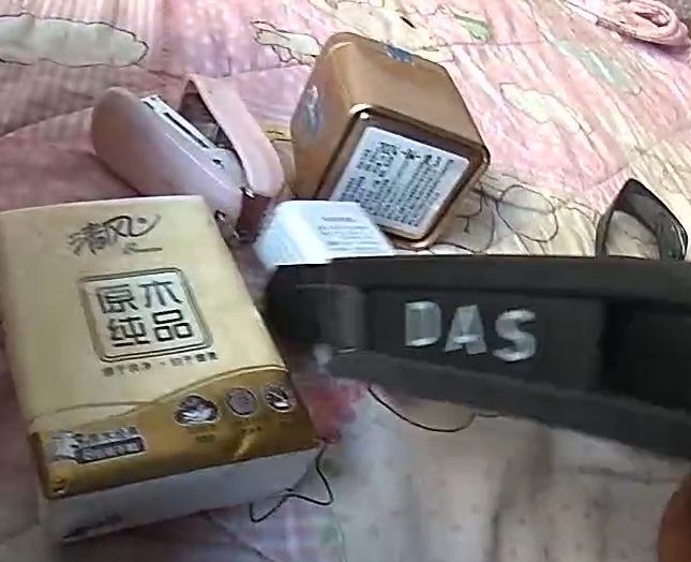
Q: how far away is the surface at 16,159 from the camera in this shot
[1] 18 centimetres
[2] 9 centimetres
A: 1
Q: Which one is closer to the lens, the surface at 268,527 or the surface at 156,9, in this image?
[1] the surface at 268,527
[2] the surface at 156,9
A: 1
Q: Distance of the surface at 301,479 from the lens?
[1] 14 centimetres
[2] 7 centimetres
A: 1
Q: How far off is the surface at 516,537 from whoever took this picture?
[1] 51 centimetres
[2] 16 centimetres
[3] 28 centimetres
A: 2
Q: What's the straight distance from the surface at 516,537 over to the surface at 156,9?
[1] 110 centimetres
[2] 226 centimetres
[3] 26 centimetres
[4] 54 centimetres
A: 3
Q: How far are the surface at 301,479 and the surface at 41,308 from each other?
[1] 20 centimetres
[2] 12 centimetres
[3] 7 centimetres
[4] 4 centimetres
A: 3
